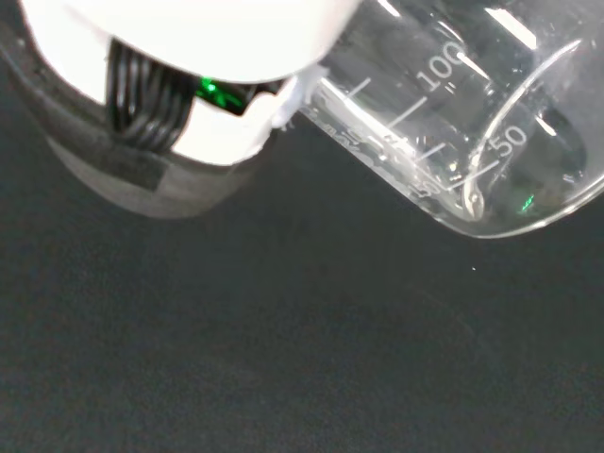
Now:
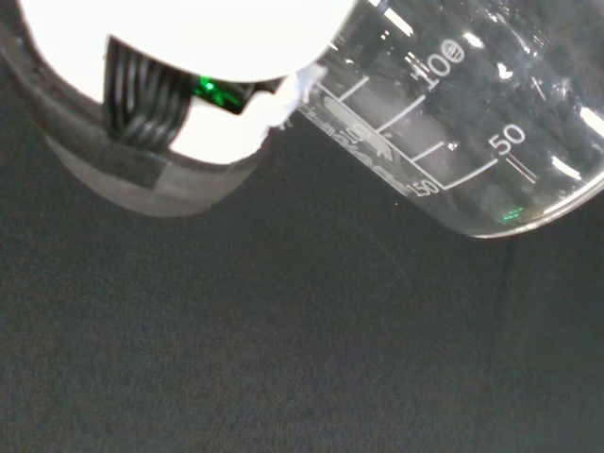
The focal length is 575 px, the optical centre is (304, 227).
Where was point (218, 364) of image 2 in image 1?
[278, 432]
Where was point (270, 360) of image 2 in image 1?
[338, 432]
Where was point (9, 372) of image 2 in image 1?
[61, 421]
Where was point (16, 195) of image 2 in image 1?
[81, 243]
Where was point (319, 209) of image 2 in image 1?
[392, 261]
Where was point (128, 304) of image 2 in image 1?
[183, 356]
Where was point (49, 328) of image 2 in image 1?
[103, 378]
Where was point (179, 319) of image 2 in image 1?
[236, 376]
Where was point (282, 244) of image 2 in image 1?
[351, 299]
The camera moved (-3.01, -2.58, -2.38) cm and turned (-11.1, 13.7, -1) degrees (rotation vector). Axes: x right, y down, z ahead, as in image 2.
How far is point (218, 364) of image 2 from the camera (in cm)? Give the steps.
In image 1: (278, 432)
Lens distortion: small
Corrected for the turn = (278, 432) rotated by (11.1, -13.7, 1) degrees = (138, 317)
Disparity in x = 138 - 218 = -80 px
Pixels from centre = 138 - 304 = -166 px
Depth = (focal length * move right - pixels from centre * move ahead) / disparity = (575 * (-3.01) - (-166) * (-2.38)) / (-80) = (-1730.75 - 395.08) / (-80) = -2125.83 / (-80) = 26.6 cm
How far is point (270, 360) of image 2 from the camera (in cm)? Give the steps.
In image 1: (338, 432)
Lens distortion: small
Corrected for the turn = (338, 432) rotated by (11.1, -13.7, 1) degrees = (198, 314)
Disparity in x = 198 - 270 = -72 px
Pixels from centre = 198 - 304 = -106 px
Depth = (focal length * move right - pixels from centre * move ahead) / disparity = (575 * (-3.01) - (-106) * (-2.38)) / (-72) = (-1730.75 - 252.28) / (-72) = -1983.03 / (-72) = 27.5 cm
